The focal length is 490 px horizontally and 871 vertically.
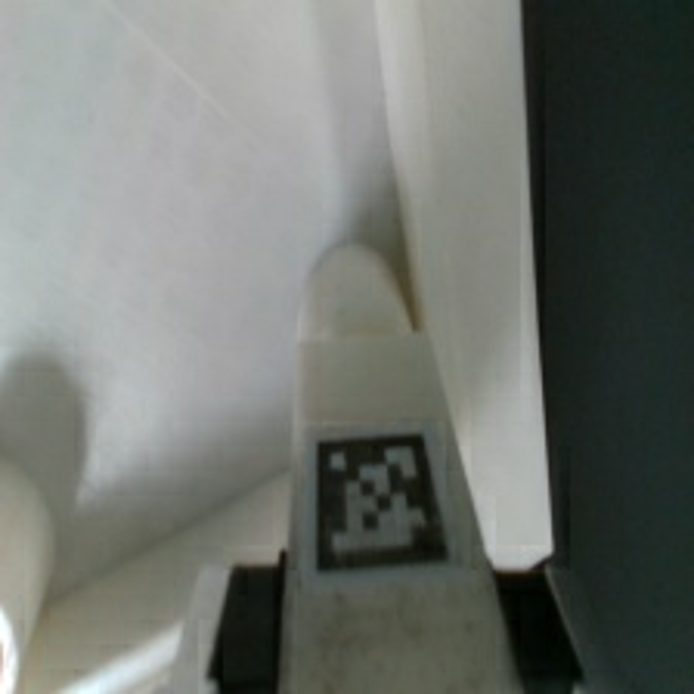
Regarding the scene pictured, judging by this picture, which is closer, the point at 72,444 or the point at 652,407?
the point at 72,444

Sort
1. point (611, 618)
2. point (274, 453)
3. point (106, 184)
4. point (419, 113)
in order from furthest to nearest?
point (611, 618), point (274, 453), point (106, 184), point (419, 113)

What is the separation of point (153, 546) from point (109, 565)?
0.014m

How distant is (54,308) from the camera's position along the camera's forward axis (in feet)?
0.446

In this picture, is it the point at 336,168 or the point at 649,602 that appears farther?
the point at 649,602

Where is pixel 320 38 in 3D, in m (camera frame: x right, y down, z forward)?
(-0.008, -0.044, 0.126)

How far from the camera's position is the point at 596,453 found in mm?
171

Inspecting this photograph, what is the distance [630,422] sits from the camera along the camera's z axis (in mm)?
169

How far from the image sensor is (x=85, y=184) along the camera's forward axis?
0.423 ft

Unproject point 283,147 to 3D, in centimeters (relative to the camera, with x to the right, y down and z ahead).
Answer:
(-1.9, -3.0, 13.2)

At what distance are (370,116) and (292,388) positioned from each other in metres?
0.051

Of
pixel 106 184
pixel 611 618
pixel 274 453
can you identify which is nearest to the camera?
pixel 106 184

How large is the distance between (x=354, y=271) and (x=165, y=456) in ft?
0.224

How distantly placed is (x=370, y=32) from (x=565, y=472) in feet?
0.356

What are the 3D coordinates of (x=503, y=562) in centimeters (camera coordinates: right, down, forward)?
(4.4, 3.6, 14.2)

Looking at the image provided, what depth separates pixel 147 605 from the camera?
14.4cm

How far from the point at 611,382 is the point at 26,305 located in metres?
0.179

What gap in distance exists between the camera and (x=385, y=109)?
13.2cm

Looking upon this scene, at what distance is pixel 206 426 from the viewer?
0.490 ft

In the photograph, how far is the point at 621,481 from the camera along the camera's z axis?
175 mm

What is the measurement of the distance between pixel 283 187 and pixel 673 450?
14.6 cm

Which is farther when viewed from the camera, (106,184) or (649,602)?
(649,602)

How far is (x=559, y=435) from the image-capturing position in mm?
167
